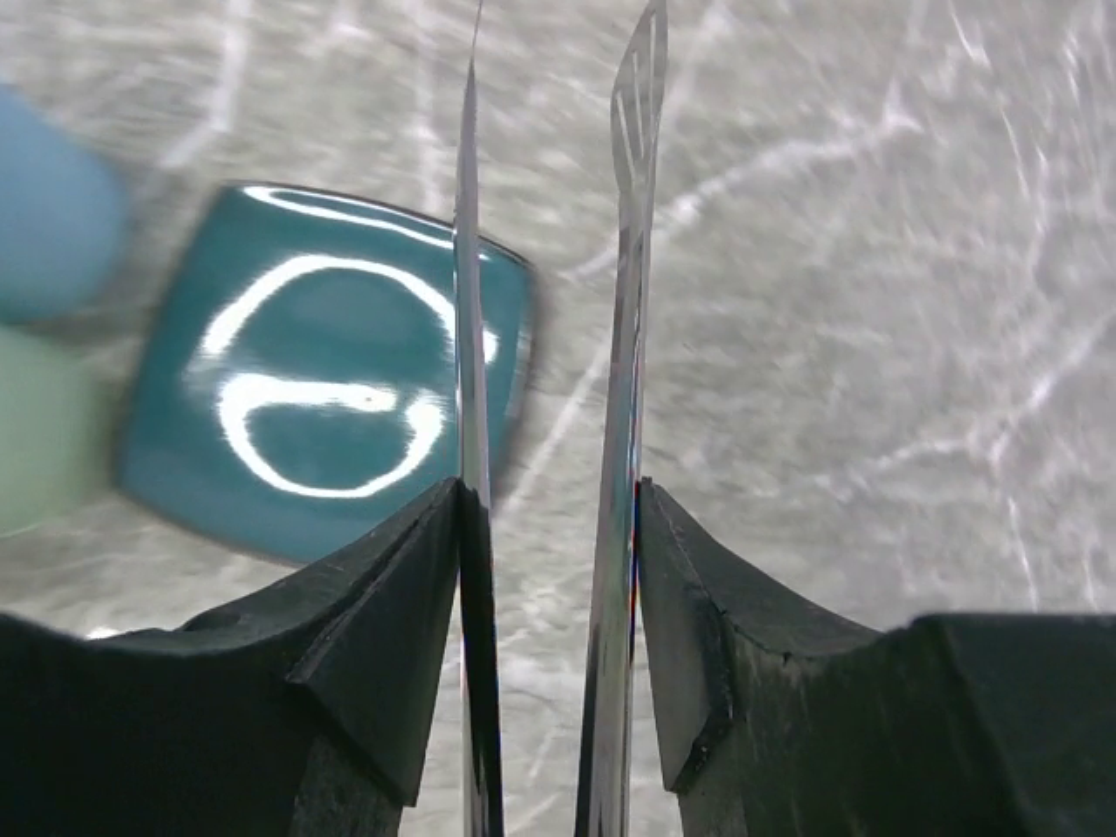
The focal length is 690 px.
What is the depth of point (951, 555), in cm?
36.3
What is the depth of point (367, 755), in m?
0.085
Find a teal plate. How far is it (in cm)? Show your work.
Location: (292, 417)
Edge pixels: (265, 553), (351, 197)
Size in the image = √((351 − 265)² + (553 − 197)²) = 366 px
Real size ≈ 18.3 cm
Depth = focal length × real size ÷ size in the image = 690 × 18.3 ÷ 366 = 34.5 cm
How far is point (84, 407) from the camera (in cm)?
33.9
